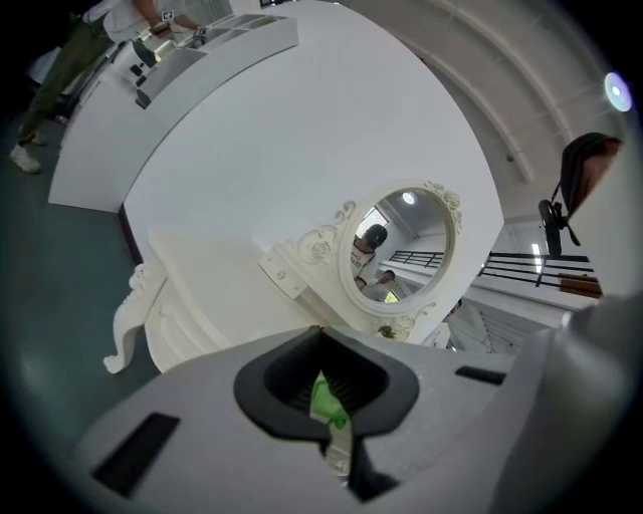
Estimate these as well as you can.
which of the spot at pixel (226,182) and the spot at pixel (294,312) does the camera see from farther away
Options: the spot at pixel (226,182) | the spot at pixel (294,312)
the spot at pixel (226,182)
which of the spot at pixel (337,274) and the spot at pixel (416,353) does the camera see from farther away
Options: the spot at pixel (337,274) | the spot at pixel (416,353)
the spot at pixel (337,274)
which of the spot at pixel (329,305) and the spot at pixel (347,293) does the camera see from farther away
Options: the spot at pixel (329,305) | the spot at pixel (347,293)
the spot at pixel (347,293)
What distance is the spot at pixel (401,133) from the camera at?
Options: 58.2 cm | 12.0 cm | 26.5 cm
58.2 cm
